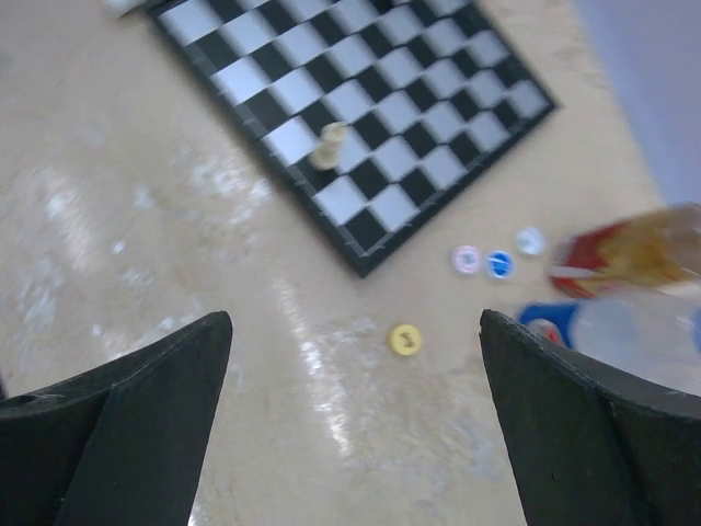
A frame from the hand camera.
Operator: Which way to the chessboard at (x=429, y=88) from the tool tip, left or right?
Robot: right
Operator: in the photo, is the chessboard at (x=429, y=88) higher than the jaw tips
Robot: yes
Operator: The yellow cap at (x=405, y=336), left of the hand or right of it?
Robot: right
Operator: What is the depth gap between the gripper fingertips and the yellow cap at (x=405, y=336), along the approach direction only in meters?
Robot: 0.129 meters
